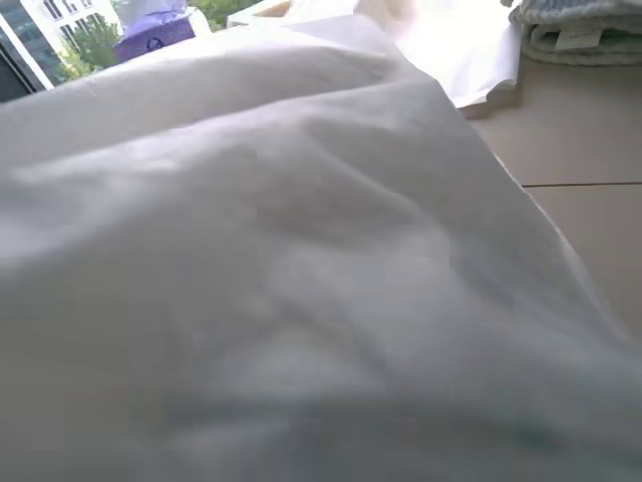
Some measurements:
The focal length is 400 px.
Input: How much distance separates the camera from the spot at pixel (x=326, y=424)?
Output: 14.5cm
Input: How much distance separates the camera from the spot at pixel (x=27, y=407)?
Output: 10.7cm
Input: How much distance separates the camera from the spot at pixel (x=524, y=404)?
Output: 13.7cm
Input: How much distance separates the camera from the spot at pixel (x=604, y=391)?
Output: 11.9cm
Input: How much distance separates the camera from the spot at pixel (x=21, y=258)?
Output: 14.5cm
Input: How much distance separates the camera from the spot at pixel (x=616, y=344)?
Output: 13.2cm
